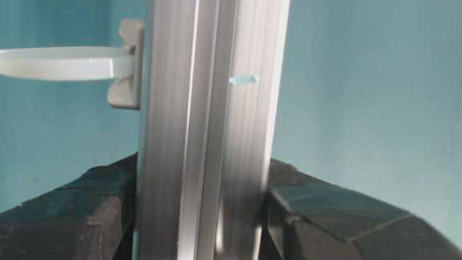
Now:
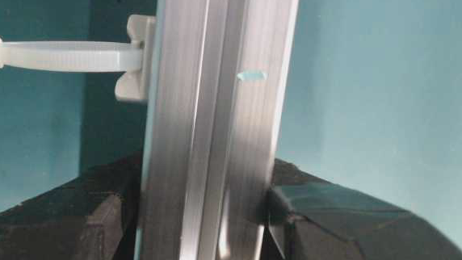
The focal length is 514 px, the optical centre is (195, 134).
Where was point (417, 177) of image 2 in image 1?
[333, 126]
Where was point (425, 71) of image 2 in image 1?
[331, 68]
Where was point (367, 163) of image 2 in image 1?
[305, 120]
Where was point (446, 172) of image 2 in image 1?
[349, 122]
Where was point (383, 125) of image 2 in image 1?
[311, 98]
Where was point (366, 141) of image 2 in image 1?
[303, 108]
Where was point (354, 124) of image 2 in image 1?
[295, 99]
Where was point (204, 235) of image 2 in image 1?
moved
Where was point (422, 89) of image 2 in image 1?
[330, 77]
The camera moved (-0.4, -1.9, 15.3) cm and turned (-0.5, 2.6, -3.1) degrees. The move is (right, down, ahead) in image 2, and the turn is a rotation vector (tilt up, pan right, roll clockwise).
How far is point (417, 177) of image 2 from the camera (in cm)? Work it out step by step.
Match in image 1: (333, 126)
Lens distortion: small
With the camera's turn undone = (333, 126) rotated by (0.5, -2.6, 3.1) degrees = (309, 128)
Disparity in x = 309 − 417 = -108 px
Pixels from centre = 309 − 195 = 114 px
Depth = (focal length × move right − pixels from centre × move ahead) ÷ disparity = (514 × (-0.4) − 114 × 15.3) ÷ (-108) = (-205.6 − 1744.2) ÷ (-108) = -1949.8 ÷ (-108) = 18.1 cm
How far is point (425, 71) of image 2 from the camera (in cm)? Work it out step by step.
Match in image 1: (331, 68)
Lens distortion: small
With the camera's turn undone = (331, 68) rotated by (0.5, -2.6, 3.1) degrees = (310, 71)
Disparity in x = 310 − 425 = -115 px
Pixels from centre = 310 − 195 = 115 px
Depth = (focal length × move right − pixels from centre × move ahead) ÷ disparity = (514 × (-0.4) − 115 × 15.3) ÷ (-115) = (-205.6 − 1759.5) ÷ (-115) = -1965.1 ÷ (-115) = 17.1 cm
